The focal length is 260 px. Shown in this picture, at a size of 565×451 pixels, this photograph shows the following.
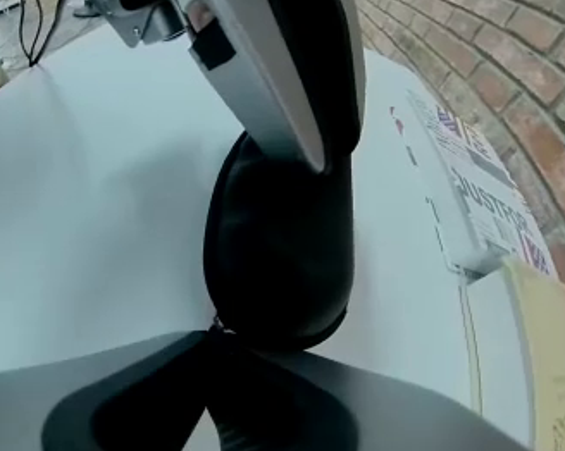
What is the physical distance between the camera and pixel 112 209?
0.132 meters

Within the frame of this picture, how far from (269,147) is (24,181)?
0.522ft

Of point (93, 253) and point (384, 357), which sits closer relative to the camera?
point (93, 253)

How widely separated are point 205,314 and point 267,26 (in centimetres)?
13.0

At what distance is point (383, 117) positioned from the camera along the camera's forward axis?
0.332 meters

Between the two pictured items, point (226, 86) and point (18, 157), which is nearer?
point (226, 86)

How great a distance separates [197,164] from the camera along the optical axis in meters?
0.173

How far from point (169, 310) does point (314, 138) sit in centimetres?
10.5

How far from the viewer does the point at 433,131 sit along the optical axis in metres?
0.279

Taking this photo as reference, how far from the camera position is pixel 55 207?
0.381 ft

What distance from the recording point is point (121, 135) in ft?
0.531

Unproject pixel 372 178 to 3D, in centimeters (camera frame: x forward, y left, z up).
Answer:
(24.6, -8.5, 4.3)

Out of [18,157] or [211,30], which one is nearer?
[211,30]

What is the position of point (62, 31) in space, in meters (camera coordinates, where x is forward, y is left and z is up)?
(1.467, 1.931, 1.842)

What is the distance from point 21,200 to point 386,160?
0.318 metres

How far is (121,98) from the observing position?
182mm

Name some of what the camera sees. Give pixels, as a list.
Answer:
- case [276, 243]

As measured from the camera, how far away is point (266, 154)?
11.7 centimetres
